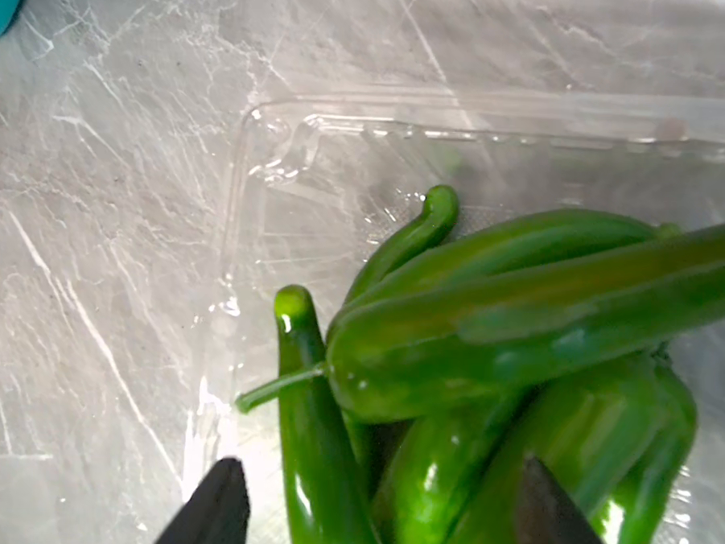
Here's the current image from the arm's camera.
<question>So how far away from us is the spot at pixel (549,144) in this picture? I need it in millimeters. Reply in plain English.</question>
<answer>The depth is 157 millimeters.</answer>
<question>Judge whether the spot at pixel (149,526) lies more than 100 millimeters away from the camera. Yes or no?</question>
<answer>Yes</answer>
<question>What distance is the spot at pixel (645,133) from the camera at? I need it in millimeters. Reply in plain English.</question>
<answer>The camera is 148 millimeters from the spot at pixel (645,133).</answer>
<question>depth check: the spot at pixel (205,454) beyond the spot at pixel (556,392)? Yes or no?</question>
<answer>Yes</answer>
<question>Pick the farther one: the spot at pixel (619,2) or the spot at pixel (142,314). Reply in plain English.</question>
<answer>The spot at pixel (142,314), I'd say.</answer>
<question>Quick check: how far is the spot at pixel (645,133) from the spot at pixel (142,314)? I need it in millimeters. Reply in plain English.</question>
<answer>The distance is about 179 millimeters.</answer>
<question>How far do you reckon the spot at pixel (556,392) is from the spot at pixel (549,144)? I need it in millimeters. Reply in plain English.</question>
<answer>I get 69 millimeters.</answer>
